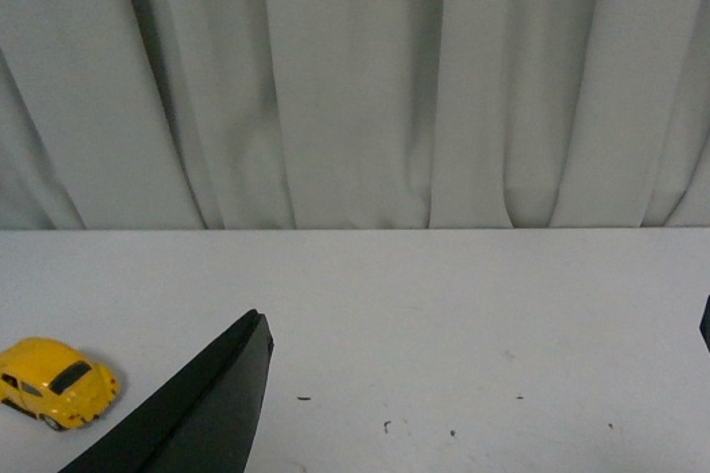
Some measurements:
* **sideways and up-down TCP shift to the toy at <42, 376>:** Left by 0.263 m, then down by 0.218 m.
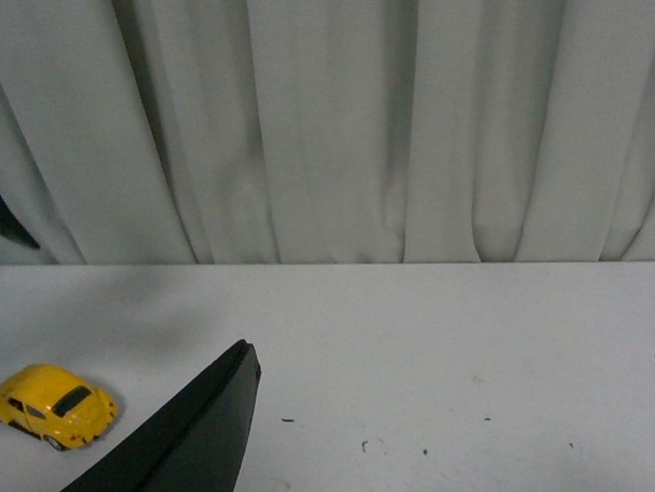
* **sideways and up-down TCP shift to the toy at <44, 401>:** Left by 0.265 m, then down by 0.217 m.
